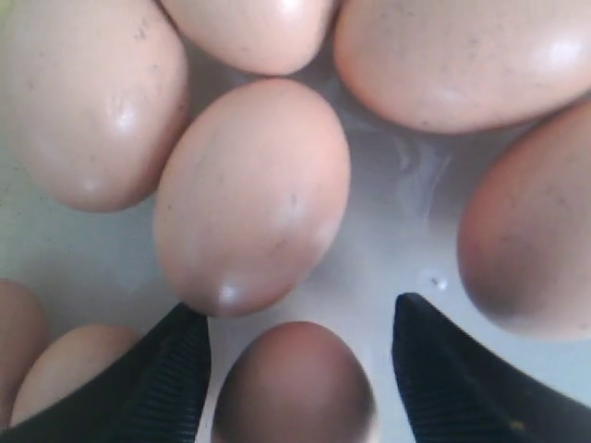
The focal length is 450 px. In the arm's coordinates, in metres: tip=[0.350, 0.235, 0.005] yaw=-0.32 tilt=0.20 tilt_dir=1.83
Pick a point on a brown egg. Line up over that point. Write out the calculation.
Brown egg: at (291, 389)
Where the gripper would land: (299, 330)
Error right in the picture ~ 0.000 m
Error up in the picture ~ -0.001 m
Picture right, in the arm's axes = (cos(yaw), sin(yaw)) = (cos(-0.32), sin(-0.32)) = (0.949, -0.315)
Picture up, in the arm's axes = (-sin(yaw), cos(yaw)) = (0.315, 0.949)
Move = error right * picture right + error up * picture up = 0.000 * (0.949, -0.315) + (-0.001) * (0.315, 0.949) = (0.000, -0.001) m
New position = tip + move = (0.350, 0.235) + (0.000, -0.001) = (0.350, 0.234) m
Length of the move = sqrt(0.000**2 + (-0.001)**2) = 0.001 m
Lined up before the move (within 0.02 m)? 0.001 < 0.02, so yes
